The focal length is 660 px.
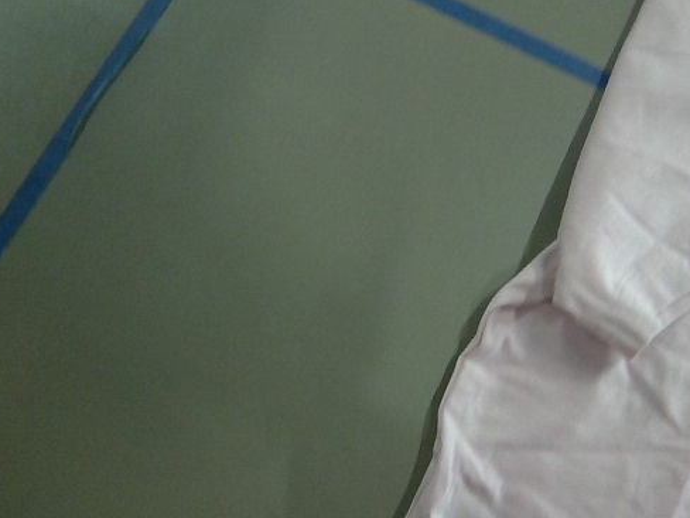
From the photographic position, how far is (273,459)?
25.5 centimetres

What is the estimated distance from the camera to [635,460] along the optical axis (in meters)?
0.259

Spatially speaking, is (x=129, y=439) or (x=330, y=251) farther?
(x=330, y=251)

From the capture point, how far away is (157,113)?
0.961 feet

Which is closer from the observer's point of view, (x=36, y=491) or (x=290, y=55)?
(x=36, y=491)

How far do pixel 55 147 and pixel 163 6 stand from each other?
0.082 m

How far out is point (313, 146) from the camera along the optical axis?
29.1 centimetres

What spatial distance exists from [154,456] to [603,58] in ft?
0.866

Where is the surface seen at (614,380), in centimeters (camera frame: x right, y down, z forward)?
(11.1, 5.0, 26.7)

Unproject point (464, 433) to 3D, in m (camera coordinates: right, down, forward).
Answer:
(0.048, 0.070, 0.259)

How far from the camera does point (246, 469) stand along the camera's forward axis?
0.833 feet

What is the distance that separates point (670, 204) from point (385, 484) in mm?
174

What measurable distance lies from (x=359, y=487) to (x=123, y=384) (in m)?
0.101

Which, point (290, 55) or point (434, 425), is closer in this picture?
point (434, 425)

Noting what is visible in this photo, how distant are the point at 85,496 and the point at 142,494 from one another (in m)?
0.021

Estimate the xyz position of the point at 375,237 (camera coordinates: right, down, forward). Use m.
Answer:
(0.013, -0.009, 0.280)

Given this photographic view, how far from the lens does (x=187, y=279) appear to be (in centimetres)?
27.3

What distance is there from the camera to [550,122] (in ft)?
0.979

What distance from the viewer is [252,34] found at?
30.6 cm

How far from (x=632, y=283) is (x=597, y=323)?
2.4 cm

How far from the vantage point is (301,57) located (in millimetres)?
304
